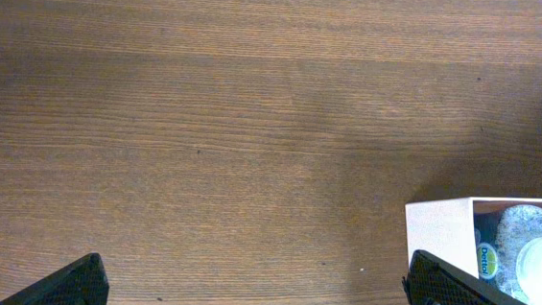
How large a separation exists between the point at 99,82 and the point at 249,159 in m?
0.180

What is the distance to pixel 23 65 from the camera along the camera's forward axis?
1.059 ft

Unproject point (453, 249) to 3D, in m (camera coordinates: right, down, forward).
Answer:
(0.136, 0.073, 0.233)

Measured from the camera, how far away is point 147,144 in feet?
1.017

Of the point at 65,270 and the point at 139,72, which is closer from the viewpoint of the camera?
the point at 65,270

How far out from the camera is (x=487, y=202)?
0.216 metres

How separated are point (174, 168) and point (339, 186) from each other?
0.539 ft

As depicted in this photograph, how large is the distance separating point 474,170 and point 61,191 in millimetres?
413

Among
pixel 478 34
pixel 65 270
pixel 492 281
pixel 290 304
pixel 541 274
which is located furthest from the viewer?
pixel 478 34

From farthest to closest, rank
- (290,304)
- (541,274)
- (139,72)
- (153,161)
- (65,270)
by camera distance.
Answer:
1. (139,72)
2. (153,161)
3. (290,304)
4. (541,274)
5. (65,270)

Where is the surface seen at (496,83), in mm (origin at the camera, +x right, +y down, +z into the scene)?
(245, -74, 346)

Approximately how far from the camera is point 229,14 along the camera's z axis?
1.145 feet

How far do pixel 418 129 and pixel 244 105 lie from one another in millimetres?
183

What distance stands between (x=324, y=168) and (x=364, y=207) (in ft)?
0.177

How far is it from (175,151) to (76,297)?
0.240m

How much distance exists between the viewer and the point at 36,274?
0.276 meters

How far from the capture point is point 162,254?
0.287 meters

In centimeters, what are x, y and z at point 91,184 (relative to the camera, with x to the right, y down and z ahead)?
(-17.6, 3.2, 29.8)

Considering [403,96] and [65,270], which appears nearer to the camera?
[65,270]

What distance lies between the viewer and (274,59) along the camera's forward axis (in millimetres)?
339

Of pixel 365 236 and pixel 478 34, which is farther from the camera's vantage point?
pixel 478 34

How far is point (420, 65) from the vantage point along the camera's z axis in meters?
0.346

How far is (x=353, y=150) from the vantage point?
32.0cm
